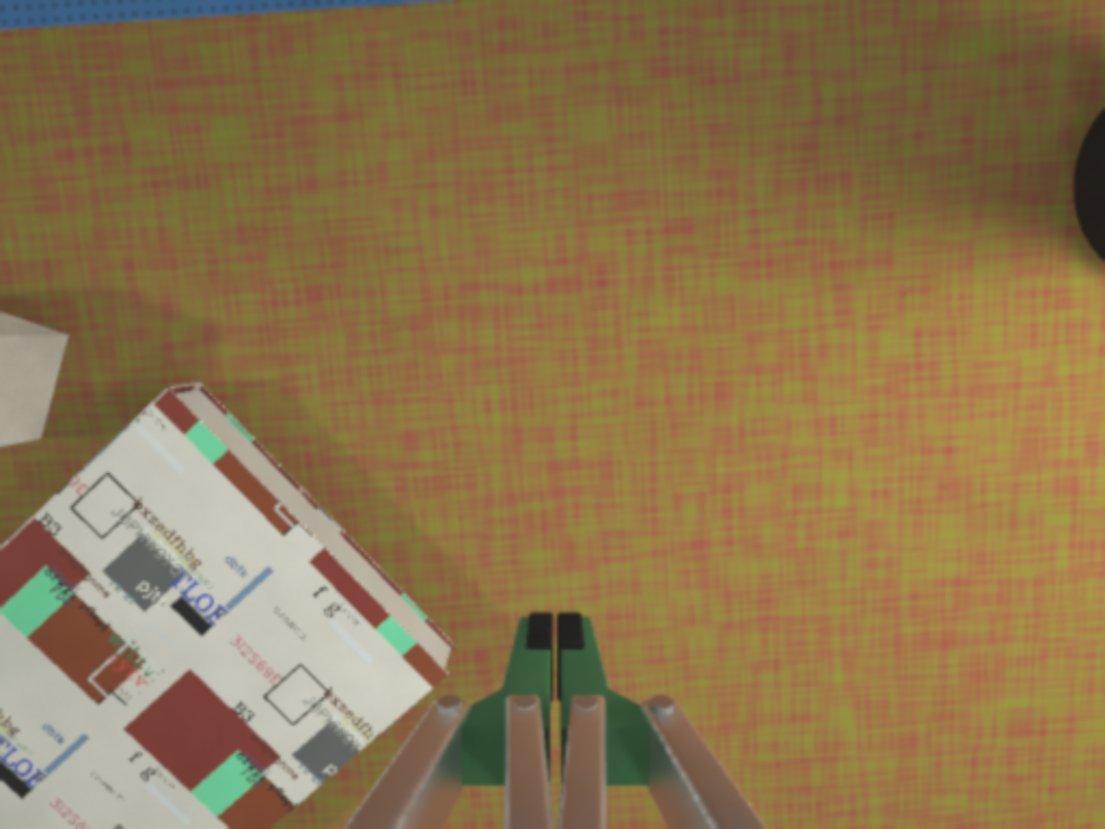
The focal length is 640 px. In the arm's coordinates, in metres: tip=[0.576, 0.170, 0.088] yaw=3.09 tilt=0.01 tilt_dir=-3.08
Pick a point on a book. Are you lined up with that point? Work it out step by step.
Book: pixel (193, 637)
Where the gripper would land: (552, 517)
Gap right in the picture ≈ -0.151 m
Gap up in the picture ≈ -0.045 m
Picture right, in the arm's axes = (cos(yaw), sin(yaw)) = (cos(3.09), sin(3.09)) = (-0.999, 0.052)
Picture up, in the arm's axes = (-sin(yaw), cos(yaw)) = (-0.052, -0.999)
Move = gap right * picture right + gap up * picture up = -0.151 * (-0.999, 0.052) + (-0.045) * (-0.052, -0.999) = (0.153, 0.037) m
Goal = tip + move = (0.576, 0.170) + (0.153, 0.037) = (0.729, 0.207) m
Distance to move = sqrt(0.153^2 + 0.037^2) = 0.157 m
Lined up (within 0.02 m)? 0.157 >= 0.02, so no
